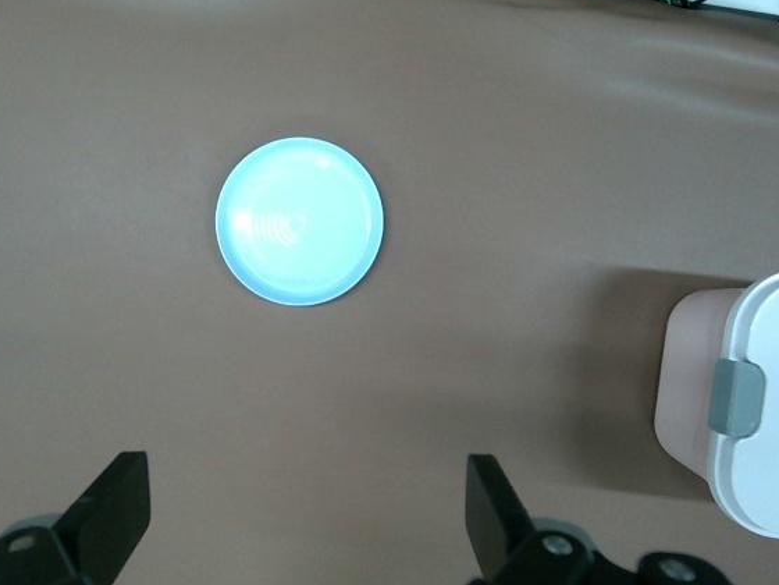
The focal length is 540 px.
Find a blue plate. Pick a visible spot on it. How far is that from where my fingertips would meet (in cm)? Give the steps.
Where the fingertips would meet: at (307, 484), depth ≈ 16.4 cm
Blue plate: at (301, 208), depth ≈ 60.8 cm
Forward = object depth - fingertip depth = 60.8 - 16.4 = 44.4 cm
Right of the fingertips ≈ -3.5 cm
Down from the fingertips ≈ -14.3 cm
Total distance = √(forward² + right² + down²) = √(44.4² + (-3.5)² + (-14.3)²) = 46.8 cm
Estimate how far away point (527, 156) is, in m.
0.61
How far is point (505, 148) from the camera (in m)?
0.61
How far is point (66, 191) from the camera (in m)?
0.61
